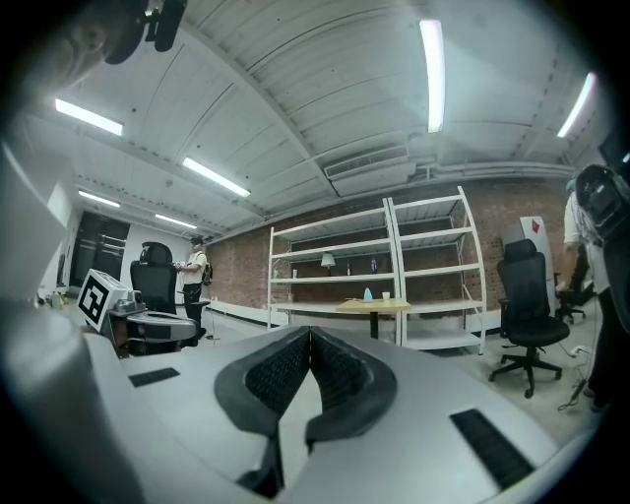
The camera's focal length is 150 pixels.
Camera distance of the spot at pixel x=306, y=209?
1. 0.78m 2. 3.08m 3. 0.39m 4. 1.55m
2
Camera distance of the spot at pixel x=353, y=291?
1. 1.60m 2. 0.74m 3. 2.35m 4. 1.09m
3
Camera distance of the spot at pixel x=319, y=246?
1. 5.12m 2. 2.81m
2
